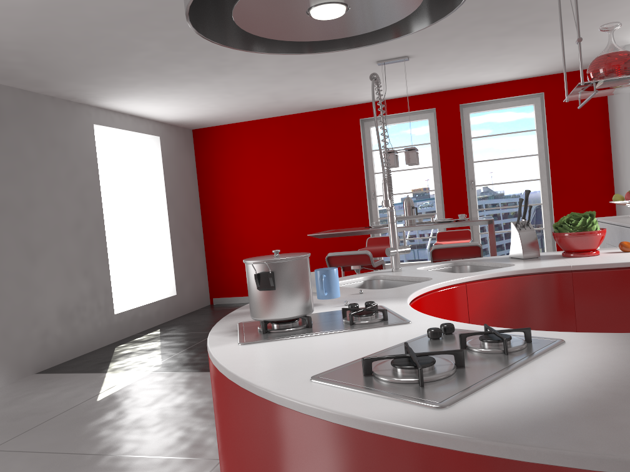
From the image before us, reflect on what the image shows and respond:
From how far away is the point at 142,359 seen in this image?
16.9 ft

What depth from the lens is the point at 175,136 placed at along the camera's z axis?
7.67 meters

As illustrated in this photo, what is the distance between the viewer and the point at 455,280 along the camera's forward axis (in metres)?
2.20

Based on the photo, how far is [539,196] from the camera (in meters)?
6.95

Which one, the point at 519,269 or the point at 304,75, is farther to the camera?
the point at 304,75

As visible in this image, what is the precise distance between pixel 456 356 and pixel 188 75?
4.76m

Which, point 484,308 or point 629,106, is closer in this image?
point 484,308

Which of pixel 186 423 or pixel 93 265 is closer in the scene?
pixel 186 423

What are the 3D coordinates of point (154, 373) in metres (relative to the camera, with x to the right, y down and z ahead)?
(-1.34, 1.14, 4.61)

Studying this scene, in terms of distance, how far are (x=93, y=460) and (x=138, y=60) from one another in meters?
3.13

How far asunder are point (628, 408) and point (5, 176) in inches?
205

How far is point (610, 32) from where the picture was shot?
2.43 metres

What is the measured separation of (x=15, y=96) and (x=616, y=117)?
6.23m

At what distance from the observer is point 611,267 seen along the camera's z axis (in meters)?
2.23

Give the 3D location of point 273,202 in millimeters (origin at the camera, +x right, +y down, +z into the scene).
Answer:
(-584, -469, 7843)

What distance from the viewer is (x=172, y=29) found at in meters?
3.95

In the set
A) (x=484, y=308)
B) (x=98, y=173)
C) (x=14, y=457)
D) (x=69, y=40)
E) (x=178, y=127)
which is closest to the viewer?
(x=484, y=308)

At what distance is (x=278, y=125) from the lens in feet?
25.4

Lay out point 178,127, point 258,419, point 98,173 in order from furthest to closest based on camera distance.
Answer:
point 178,127 → point 98,173 → point 258,419

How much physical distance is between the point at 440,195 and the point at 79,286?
4493mm

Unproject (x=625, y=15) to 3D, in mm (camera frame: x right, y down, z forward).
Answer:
(2603, -1854, 4639)

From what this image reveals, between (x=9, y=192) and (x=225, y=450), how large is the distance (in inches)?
176

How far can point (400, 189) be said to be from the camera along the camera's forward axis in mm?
7445
